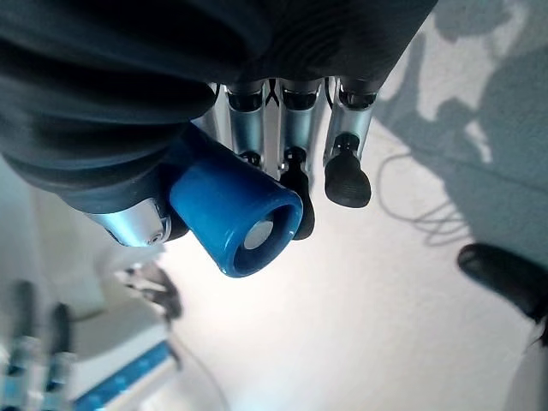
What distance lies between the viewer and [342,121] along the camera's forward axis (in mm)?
130

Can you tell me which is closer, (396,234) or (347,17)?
(347,17)

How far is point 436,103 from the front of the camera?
1.378 ft

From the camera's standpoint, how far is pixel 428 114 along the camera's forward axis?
432 mm

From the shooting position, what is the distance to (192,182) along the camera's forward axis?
0.077 m

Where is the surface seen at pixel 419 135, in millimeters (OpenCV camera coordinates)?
(262, -137, 451)

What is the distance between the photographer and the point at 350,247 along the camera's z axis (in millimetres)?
582

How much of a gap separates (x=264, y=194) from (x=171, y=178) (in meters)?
0.028

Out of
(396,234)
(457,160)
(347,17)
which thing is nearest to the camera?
(347,17)

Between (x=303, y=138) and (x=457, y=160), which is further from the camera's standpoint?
(x=457, y=160)

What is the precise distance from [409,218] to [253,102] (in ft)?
1.557

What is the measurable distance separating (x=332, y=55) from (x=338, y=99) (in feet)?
0.187

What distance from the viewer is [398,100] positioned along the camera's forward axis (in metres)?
0.449

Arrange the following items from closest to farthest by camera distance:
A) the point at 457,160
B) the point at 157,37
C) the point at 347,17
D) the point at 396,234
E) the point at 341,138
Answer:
the point at 157,37, the point at 347,17, the point at 341,138, the point at 457,160, the point at 396,234

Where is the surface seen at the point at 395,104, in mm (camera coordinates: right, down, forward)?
(224, -191, 454)

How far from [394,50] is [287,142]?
74 millimetres

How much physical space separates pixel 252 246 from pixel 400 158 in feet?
1.573

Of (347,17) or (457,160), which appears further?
(457,160)

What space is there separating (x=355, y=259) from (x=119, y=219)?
575 millimetres

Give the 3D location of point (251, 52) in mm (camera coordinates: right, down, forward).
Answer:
(-2, -35, 57)

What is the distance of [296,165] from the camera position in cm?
14.0

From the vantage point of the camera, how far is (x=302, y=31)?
61 millimetres

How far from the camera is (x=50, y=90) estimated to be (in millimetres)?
30
